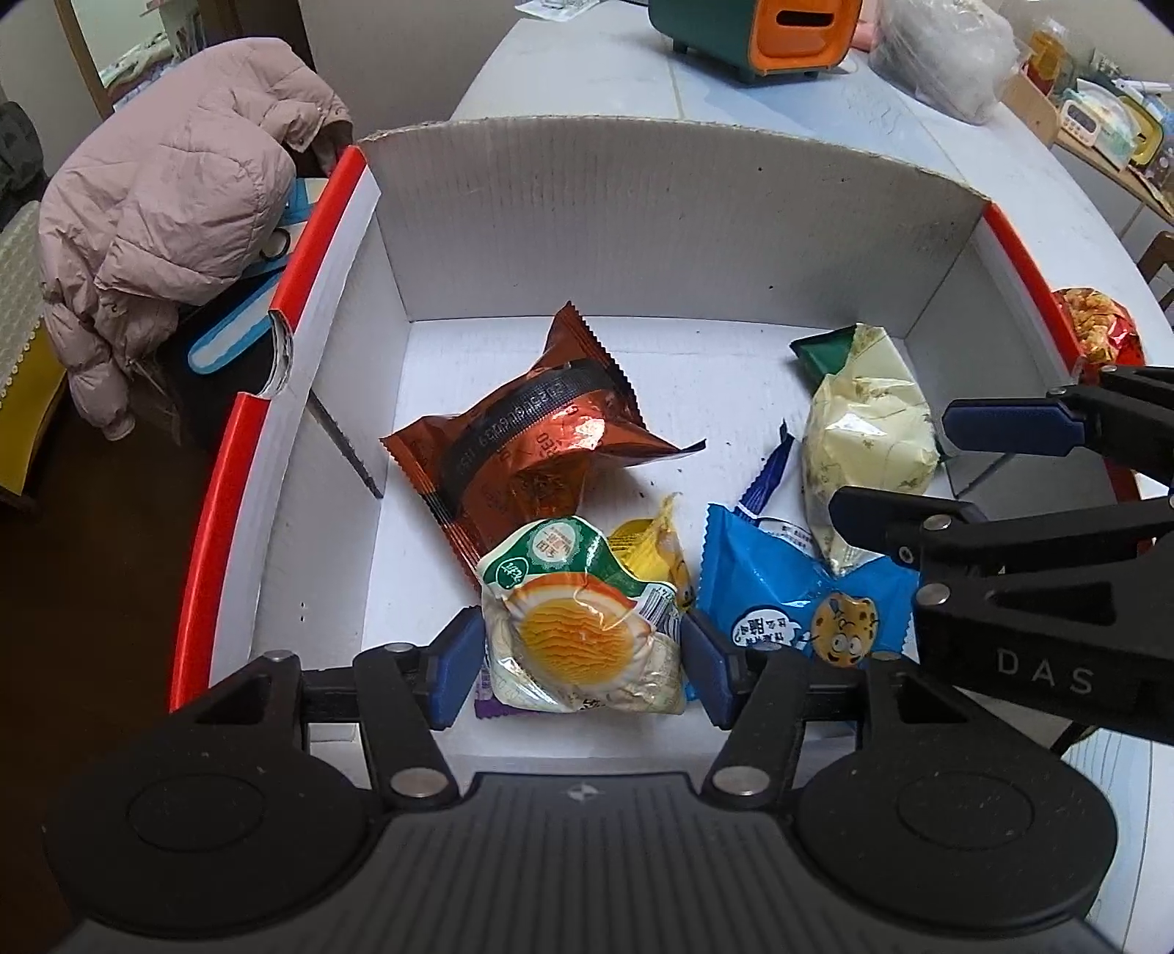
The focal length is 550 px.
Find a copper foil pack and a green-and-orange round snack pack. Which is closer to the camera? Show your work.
Copper foil pack: at (529, 439), depth ≈ 17.3 cm
Green-and-orange round snack pack: at (579, 631), depth ≈ 13.4 cm
Depths: 13.4 < 17.3
Answer: green-and-orange round snack pack
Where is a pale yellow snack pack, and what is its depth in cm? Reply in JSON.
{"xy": [866, 433], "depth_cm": 17.3}
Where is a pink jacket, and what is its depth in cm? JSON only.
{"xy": [177, 191], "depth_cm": 48.5}
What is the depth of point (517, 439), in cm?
17.4
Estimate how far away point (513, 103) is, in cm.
37.3
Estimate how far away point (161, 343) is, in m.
0.631
